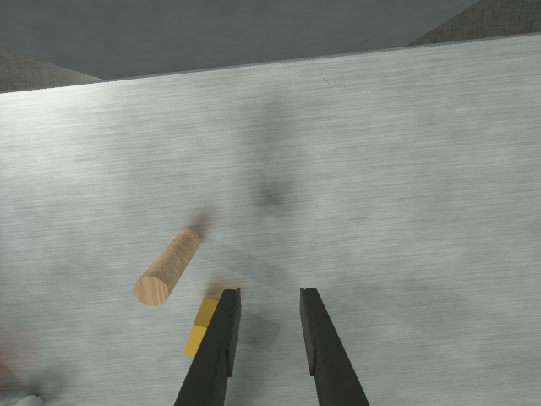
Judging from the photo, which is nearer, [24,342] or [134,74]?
[24,342]

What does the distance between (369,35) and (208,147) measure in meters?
0.879

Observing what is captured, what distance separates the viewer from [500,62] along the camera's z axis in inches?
6.34

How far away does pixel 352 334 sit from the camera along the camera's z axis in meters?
0.227

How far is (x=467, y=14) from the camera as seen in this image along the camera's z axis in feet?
3.081

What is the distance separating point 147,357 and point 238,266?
136 millimetres

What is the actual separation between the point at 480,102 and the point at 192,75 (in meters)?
0.199

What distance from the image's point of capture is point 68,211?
0.628 feet

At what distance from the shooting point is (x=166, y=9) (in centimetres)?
51.1

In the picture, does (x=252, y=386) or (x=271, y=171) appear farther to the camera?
(x=252, y=386)

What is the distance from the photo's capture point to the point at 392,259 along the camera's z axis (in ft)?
0.669

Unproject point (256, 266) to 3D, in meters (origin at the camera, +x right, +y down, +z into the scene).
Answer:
(-0.012, 0.053, 0.206)

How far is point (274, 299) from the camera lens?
216 mm

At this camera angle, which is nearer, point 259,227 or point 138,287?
point 138,287

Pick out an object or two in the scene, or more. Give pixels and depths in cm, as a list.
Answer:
- cylinder (166, 269): 14.4 cm

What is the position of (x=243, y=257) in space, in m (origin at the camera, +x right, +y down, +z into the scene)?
(-0.022, 0.046, 0.203)

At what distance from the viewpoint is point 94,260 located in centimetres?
20.4

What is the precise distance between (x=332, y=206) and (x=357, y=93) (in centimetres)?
8.2
